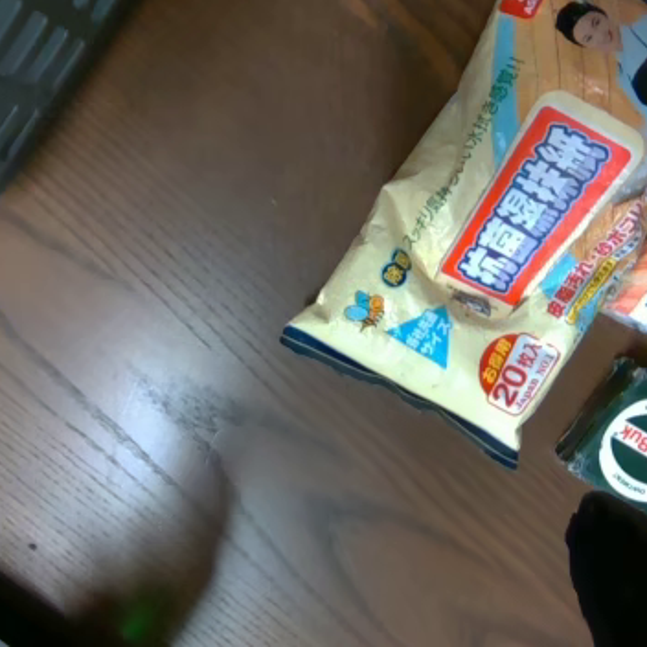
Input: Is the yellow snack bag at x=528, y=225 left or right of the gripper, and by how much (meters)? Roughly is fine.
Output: 0.11 meters right
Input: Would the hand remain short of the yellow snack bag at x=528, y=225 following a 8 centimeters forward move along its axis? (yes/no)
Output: Yes
